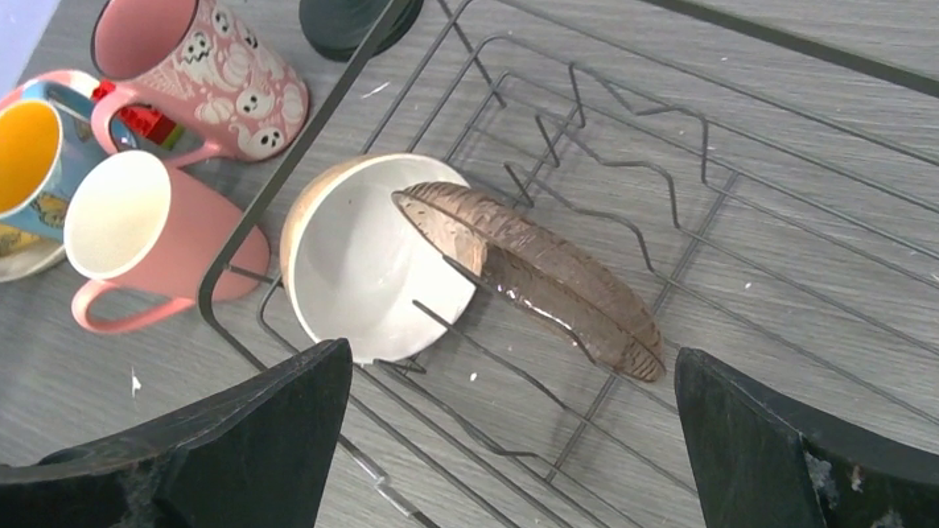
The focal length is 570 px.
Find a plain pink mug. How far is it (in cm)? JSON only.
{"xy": [156, 246], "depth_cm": 33.2}
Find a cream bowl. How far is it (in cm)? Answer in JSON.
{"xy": [366, 271], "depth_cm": 34.1}
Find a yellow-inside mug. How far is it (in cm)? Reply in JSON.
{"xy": [17, 159], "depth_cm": 39.2}
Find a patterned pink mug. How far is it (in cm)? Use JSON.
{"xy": [200, 60], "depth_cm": 35.9}
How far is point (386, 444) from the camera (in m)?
0.368
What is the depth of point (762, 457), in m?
0.096
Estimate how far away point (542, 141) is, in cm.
39.1
